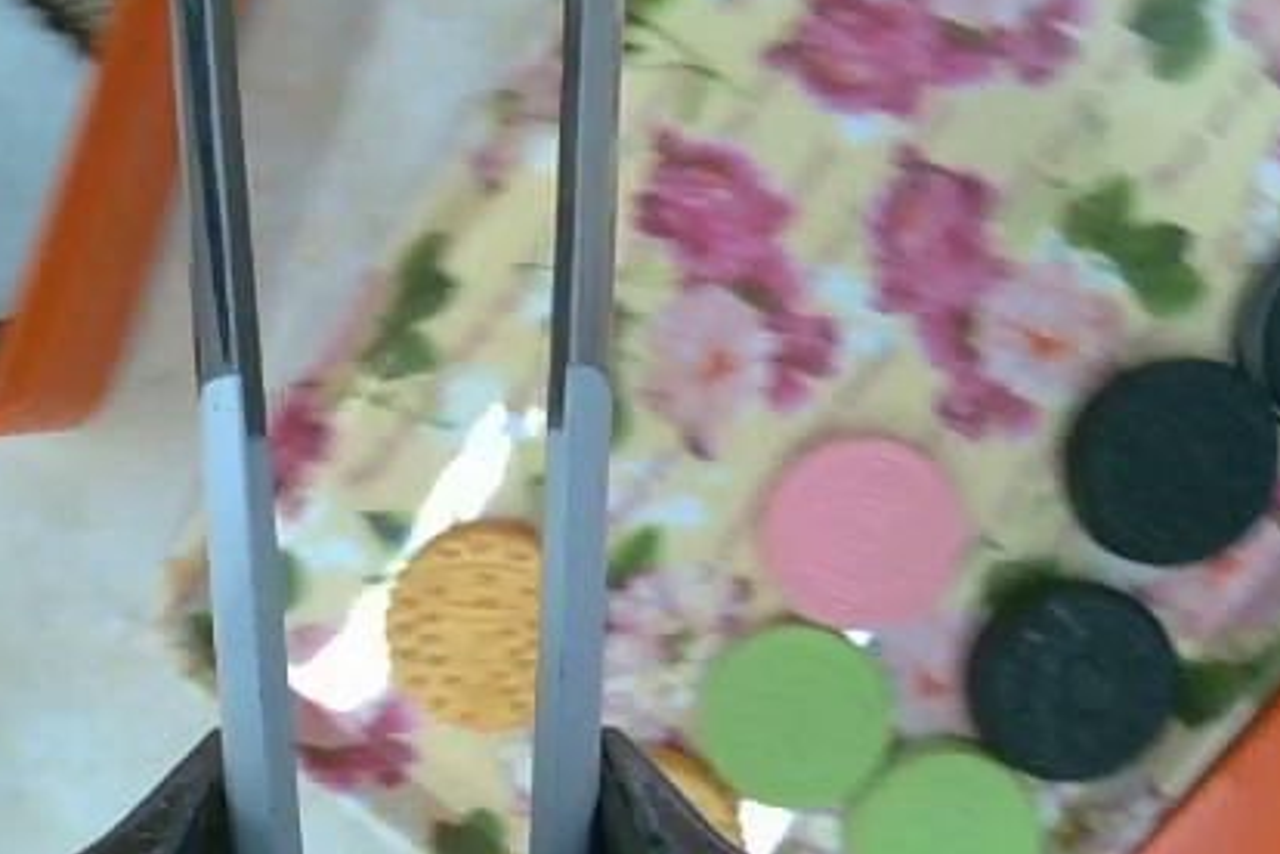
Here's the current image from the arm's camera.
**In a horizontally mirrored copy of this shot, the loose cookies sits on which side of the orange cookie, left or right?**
Left

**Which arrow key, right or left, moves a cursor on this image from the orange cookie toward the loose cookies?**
Right

